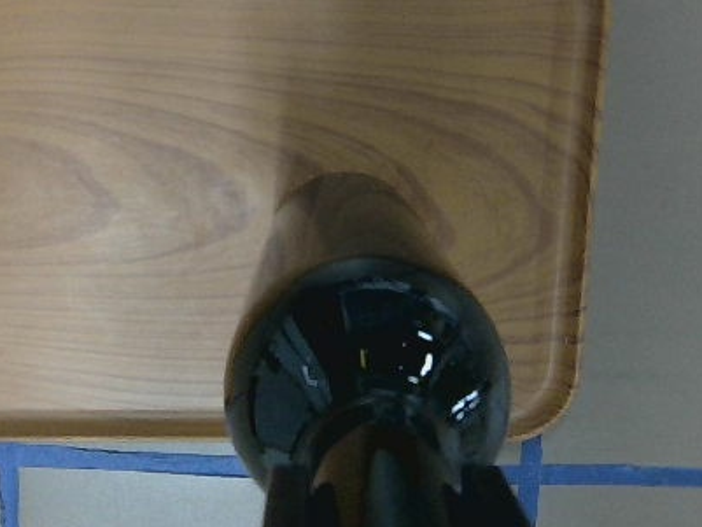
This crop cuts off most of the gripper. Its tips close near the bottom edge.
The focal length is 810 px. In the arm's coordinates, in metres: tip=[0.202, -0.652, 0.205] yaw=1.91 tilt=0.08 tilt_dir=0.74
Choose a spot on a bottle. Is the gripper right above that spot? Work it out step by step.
Bottle: pixel (372, 372)
Going straight down, the gripper lands at: (337, 274)
Gap right in the image ≈ 0.000 m
Gap up in the image ≈ 0.021 m (measured parallel to the ground, though from here the point appears below the landing spot)
Image right, in the arm's axes = (cos(yaw), sin(yaw)) = (cos(1.91), sin(1.91)) = (-0.333, 0.943)
Image up, in the arm's axes = (-sin(yaw), cos(yaw)) = (-0.943, -0.333)
Move = gap right × image right + gap up × image up = 0.000 × (-0.333, 0.943) + 0.021 × (-0.943, -0.333) = (-0.020, -0.007) m
Goal = tip + move = (0.202, -0.652) + (-0.020, -0.007) = (0.182, -0.659) m
Distance to move = √((-0.020)² + (-0.007)²) = 0.021 m
Lined up (within 0.02 m)? 0.021 ≥ 0.02, so no
